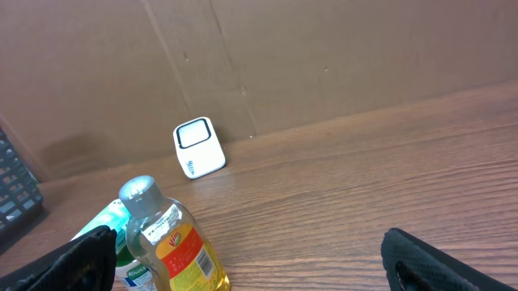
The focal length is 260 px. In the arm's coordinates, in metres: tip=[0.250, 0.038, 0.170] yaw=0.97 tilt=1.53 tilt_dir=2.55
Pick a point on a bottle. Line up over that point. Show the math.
Bottle: at (170, 246)
Where the gripper would land: below the image
Error right in the image ~ -0.105 m
Error up in the image ~ 0.094 m
Image right, in the arm's axes = (cos(yaw), sin(yaw)) = (cos(0.97), sin(0.97)) = (0.565, 0.825)
Image up, in the arm's axes = (-sin(yaw), cos(yaw)) = (-0.825, 0.565)
Move = error right * image right + error up * image up = -0.105 * (0.565, 0.825) + 0.094 * (-0.825, 0.565) = (-0.137, -0.034) m
Goal = tip + move = (0.250, 0.038) + (-0.137, -0.034) = (0.113, 0.004) m
Distance to move = sqrt((-0.137)**2 + (-0.034)**2) = 0.141 m
Lined up to begin with (within 0.02 m)? 0.141 >= 0.02, so no
